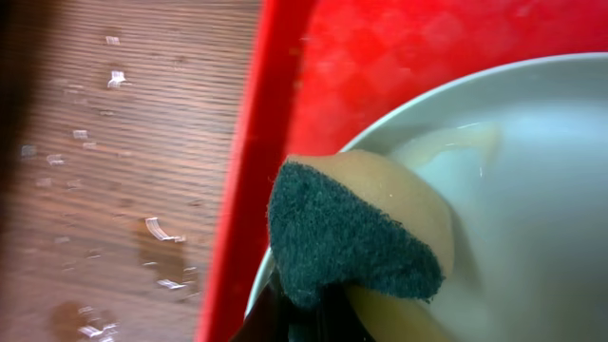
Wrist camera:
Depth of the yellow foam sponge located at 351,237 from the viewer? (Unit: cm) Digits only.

7.6

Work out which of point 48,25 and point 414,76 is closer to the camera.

point 414,76

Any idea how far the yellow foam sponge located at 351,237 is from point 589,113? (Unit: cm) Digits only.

8.5

